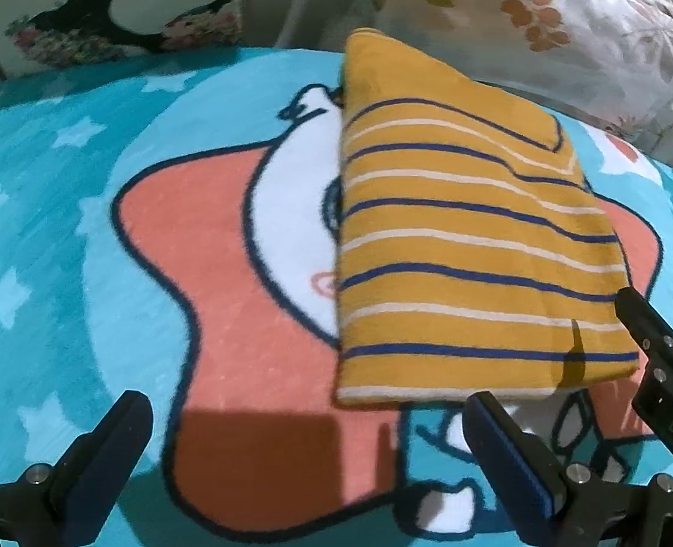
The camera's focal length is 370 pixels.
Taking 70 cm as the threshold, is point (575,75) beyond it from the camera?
nope

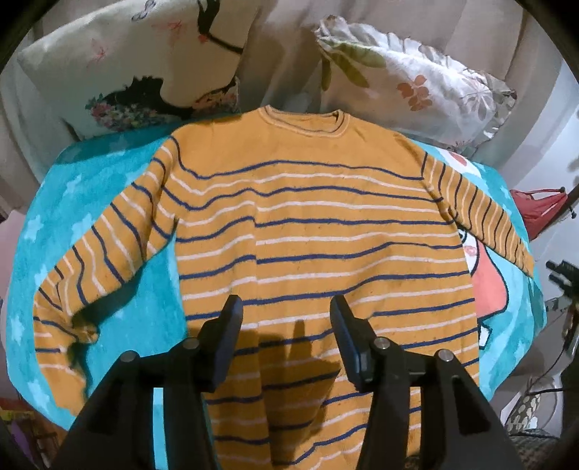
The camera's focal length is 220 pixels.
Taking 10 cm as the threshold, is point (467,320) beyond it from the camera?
yep

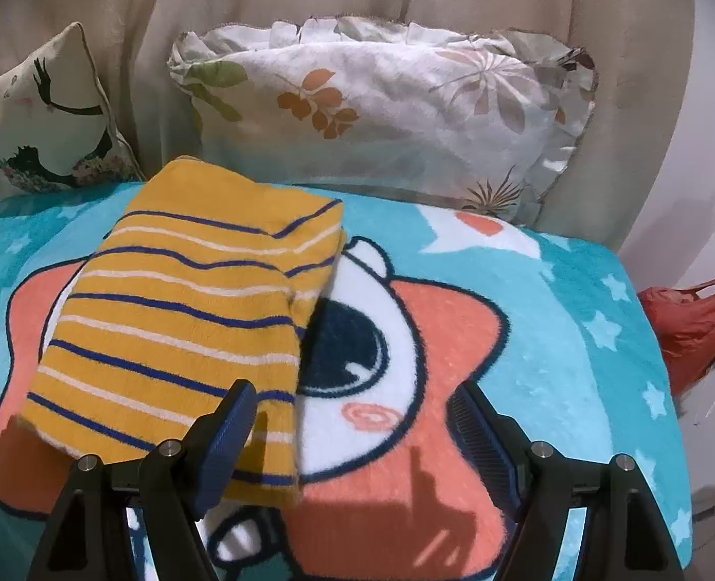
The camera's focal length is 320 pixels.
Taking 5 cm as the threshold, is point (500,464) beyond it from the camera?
yep

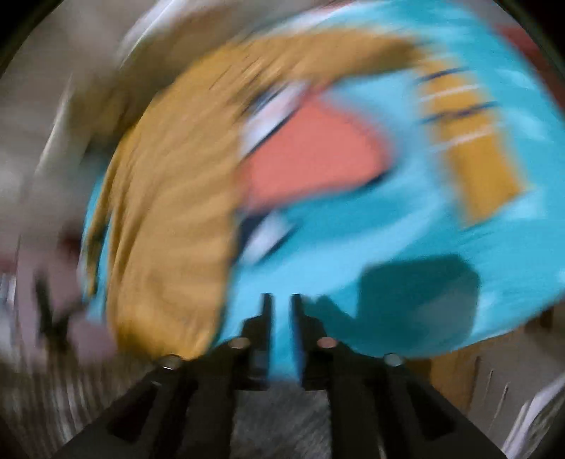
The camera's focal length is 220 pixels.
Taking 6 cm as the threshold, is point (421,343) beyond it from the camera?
yep

